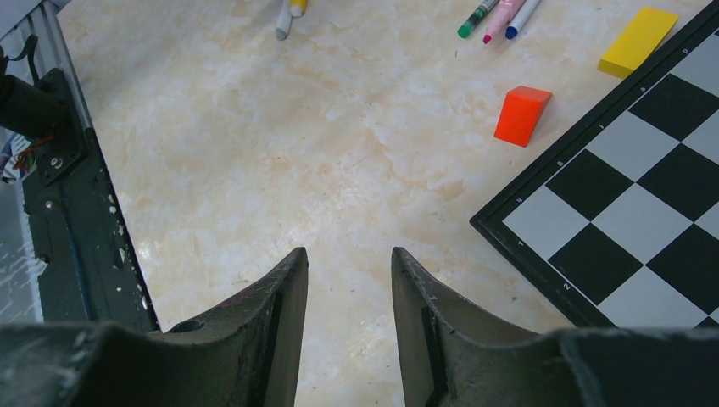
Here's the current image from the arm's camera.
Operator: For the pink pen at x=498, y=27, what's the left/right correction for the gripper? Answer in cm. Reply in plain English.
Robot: The side offset from the fingertips to the pink pen at x=498, y=27 works out to 11.5cm to the right.
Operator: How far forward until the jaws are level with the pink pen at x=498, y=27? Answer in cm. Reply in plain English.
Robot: Ignoring sideways offset, the pink pen at x=498, y=27 is ahead of the fingertips along the gripper's axis by 21.6cm.
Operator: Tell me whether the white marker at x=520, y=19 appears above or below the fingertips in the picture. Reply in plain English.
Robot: The white marker at x=520, y=19 appears above the fingertips in the picture.
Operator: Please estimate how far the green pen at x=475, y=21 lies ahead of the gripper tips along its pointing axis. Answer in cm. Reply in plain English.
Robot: Counting only the direction the gripper points, the green pen at x=475, y=21 is ahead of the jaw tips by 24.1cm.
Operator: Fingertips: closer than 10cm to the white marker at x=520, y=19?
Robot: no
